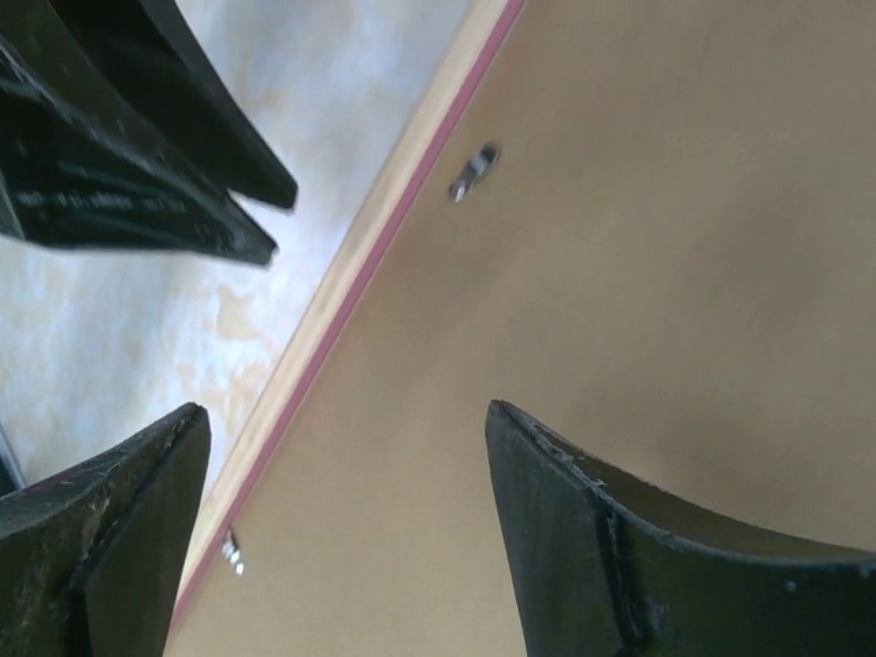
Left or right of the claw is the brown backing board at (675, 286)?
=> Right.
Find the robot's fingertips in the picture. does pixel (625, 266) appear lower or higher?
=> Higher.
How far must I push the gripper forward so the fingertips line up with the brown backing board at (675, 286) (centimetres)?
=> 4.5 centimeters.
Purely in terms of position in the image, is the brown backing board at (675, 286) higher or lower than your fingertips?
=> Higher.
